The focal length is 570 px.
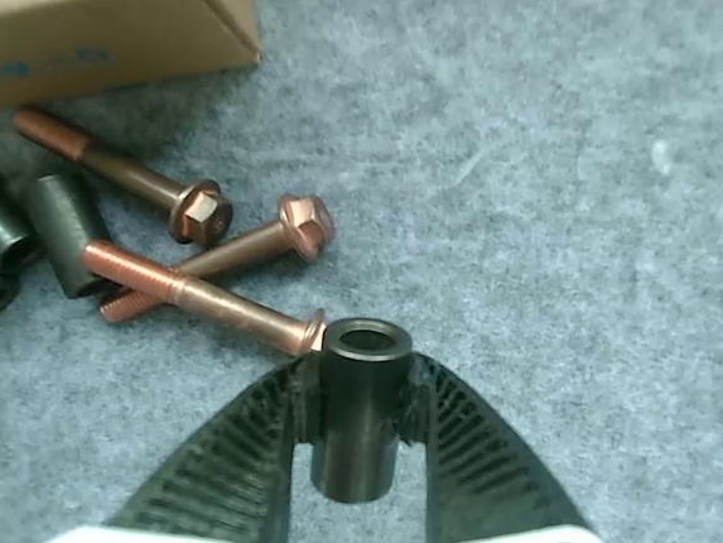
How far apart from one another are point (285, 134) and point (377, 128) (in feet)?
0.092

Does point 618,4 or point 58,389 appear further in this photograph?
point 58,389

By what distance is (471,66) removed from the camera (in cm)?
16.3

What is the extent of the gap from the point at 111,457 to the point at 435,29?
16.2 centimetres

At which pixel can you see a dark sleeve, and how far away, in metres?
(356, 438), 0.114 metres

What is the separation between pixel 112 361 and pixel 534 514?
143 millimetres

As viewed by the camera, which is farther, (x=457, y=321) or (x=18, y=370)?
(x=18, y=370)

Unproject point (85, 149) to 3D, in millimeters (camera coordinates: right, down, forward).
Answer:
(-82, -36, 175)

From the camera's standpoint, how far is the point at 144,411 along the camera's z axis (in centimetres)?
18.0

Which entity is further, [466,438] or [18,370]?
[18,370]

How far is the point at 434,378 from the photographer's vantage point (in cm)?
11.7

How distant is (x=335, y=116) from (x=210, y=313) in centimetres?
6.8

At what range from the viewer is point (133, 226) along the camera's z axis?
0.181 m

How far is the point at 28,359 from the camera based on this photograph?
18.7 cm

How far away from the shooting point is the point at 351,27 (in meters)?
0.169

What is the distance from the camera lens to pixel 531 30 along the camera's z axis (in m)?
0.160

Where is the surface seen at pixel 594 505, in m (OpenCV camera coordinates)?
(0.066, 0.066, 0.159)

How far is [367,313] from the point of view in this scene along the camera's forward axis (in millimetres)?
168
